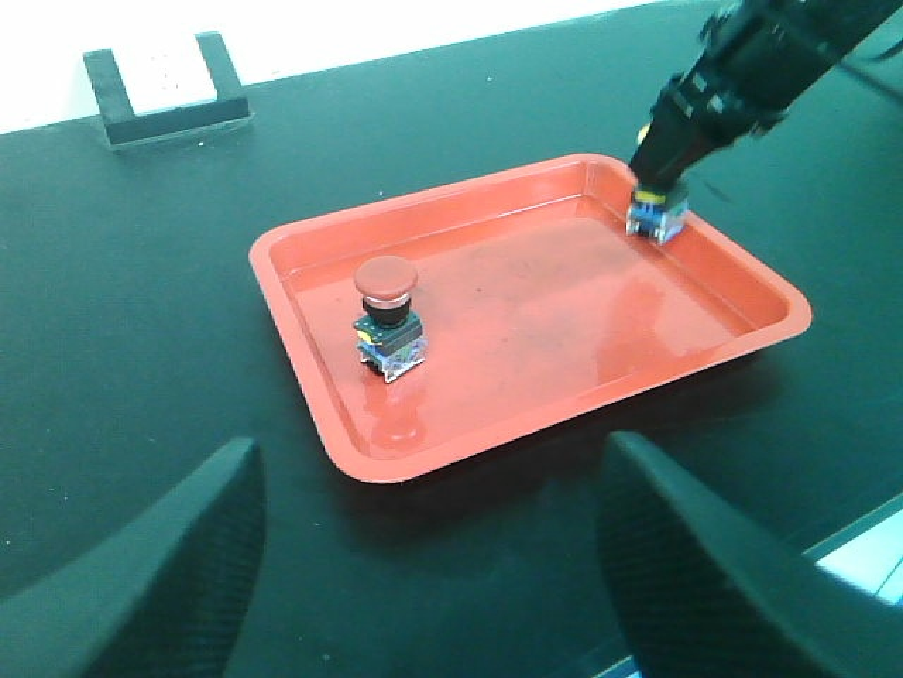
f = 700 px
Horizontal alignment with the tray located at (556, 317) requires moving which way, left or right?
Right, no doubt.
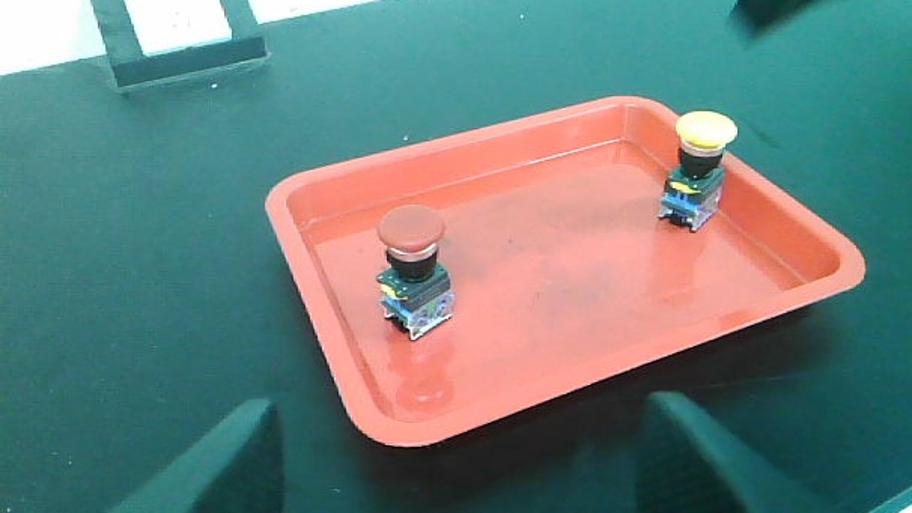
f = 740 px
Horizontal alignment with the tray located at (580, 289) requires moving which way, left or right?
Right, no doubt.
